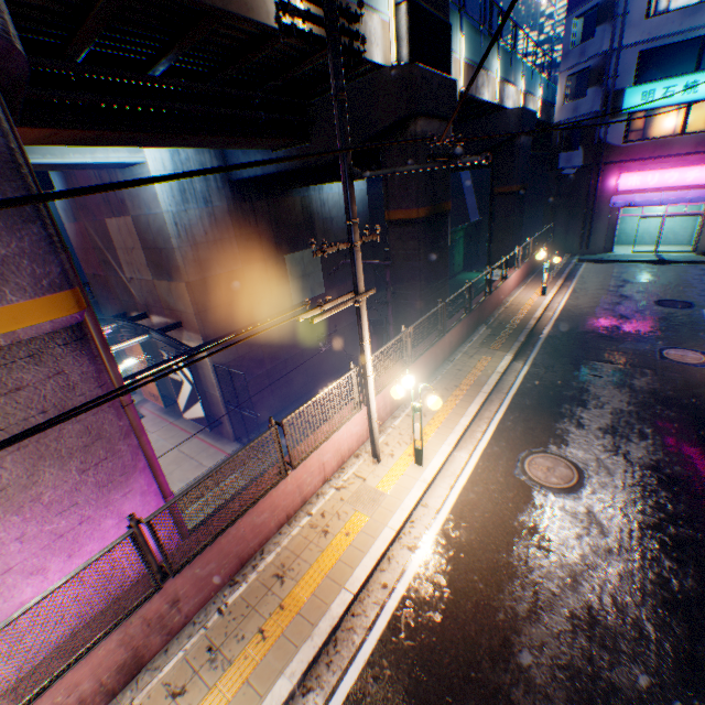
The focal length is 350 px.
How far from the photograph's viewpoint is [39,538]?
5195 millimetres

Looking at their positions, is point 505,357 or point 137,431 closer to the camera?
point 137,431

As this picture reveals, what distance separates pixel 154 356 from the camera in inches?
851

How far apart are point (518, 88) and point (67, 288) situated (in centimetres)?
2666

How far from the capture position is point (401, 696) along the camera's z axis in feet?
15.4

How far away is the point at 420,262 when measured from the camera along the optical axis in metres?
13.6

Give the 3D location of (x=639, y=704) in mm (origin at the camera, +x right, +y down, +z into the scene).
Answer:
(3565, 4372, 4379)

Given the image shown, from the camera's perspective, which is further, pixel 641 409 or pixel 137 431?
pixel 641 409

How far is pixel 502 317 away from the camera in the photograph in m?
16.0

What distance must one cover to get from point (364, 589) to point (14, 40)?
9.00 m

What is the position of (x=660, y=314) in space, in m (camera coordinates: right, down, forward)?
(13.07, -1.61, 14.96)

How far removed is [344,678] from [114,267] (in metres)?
22.2

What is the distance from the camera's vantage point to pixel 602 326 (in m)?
14.5

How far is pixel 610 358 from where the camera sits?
12.1 metres

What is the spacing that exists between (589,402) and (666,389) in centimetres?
237

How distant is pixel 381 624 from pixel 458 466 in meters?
3.81

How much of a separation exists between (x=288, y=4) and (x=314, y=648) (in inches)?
349

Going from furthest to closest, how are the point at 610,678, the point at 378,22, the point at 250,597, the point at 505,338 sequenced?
the point at 505,338 > the point at 378,22 > the point at 250,597 > the point at 610,678

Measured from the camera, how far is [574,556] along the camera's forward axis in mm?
6113

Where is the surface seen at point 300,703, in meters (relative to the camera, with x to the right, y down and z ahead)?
(-0.70, 4.70, 4.73)

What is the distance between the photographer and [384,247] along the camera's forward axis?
107ft

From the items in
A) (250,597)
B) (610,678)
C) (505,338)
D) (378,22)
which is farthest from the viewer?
(505,338)

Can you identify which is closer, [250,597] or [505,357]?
[250,597]
